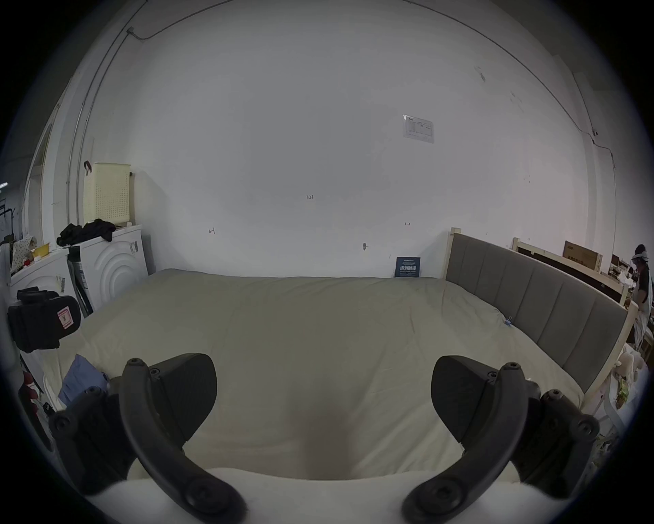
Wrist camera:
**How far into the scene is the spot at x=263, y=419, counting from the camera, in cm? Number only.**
31.1

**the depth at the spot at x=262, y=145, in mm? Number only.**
976

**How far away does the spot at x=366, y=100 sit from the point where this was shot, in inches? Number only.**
35.7

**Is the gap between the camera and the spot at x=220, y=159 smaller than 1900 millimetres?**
Yep.

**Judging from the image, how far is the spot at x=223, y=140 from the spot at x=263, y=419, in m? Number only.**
1.367

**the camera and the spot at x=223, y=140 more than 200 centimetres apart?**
Nope.

